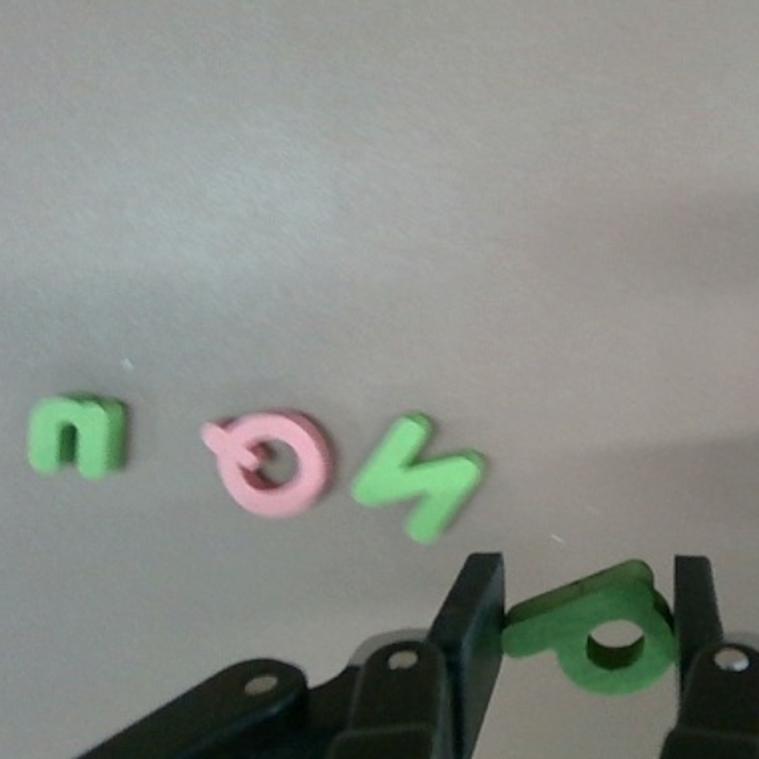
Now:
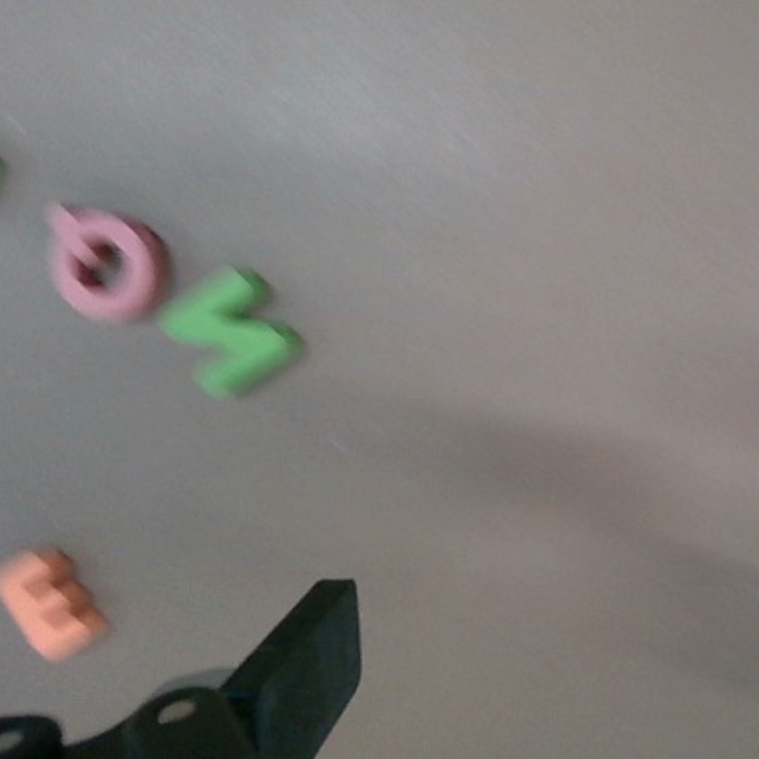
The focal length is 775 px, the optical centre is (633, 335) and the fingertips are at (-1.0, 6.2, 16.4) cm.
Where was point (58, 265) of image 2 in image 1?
[228, 479]
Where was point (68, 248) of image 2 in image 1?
[233, 459]
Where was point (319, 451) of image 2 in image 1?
[543, 550]
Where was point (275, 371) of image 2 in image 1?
[472, 494]
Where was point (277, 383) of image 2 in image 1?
[479, 504]
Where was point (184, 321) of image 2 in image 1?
[372, 484]
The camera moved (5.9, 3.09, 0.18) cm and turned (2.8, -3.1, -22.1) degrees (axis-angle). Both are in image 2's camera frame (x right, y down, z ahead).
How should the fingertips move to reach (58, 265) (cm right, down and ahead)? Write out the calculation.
Match in image 1: (228, 479)
Lens distortion: small
With the camera's turn undone = (228, 479) rotated by (-2.8, 3.1, 22.1) degrees = (246, 361)
Shift in x = 246 - 58 = 188 px
Pixels from centre = 246 - 633 = -387 px
Depth = (focal length * move right - pixels from centre * move ahead) / shift = (775 * 5.9 - (-387) * 0.18) / 188 = (4572.5 - (-69.66)) / 188 = 4642.16 / 188 = 24.7 cm
Right of the camera ~ -18.6 cm
Down from the camera ~ -2.2 cm
From the fingertips = (right, down, depth) - fingertips = (-18.6, -2.2, 24.7) - (-1.0, 6.2, 16.4) = (-17.6, -8.4, 8.3) cm
Would the fingertips close on that exact spot? no
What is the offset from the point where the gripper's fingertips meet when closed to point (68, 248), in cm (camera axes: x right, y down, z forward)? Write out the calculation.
Match in image 1: (233, 459)
Lens distortion: small
With the camera's turn undone = (233, 459) rotated by (-2.8, 3.1, 22.1) degrees = (259, 345)
Shift in x = 259 - 68 = 191 px
Pixels from centre = 259 - 633 = -374 px
Depth = (focal length * move right - pixels from centre * move ahead) / shift = (775 * 5.9 - (-374) * 0.18) / 191 = (4572.5 - (-67.32)) / 191 = 4639.82 / 191 = 24.3 cm
Right of the camera ~ -18.0 cm
Down from the camera ~ -2.8 cm
From the fingertips = (right, down, depth) - fingertips = (-18.0, -2.8, 24.3) - (-1.0, 6.2, 16.4) = (-17.0, -9.0, 7.9) cm
Would the fingertips close on that exact spot? no
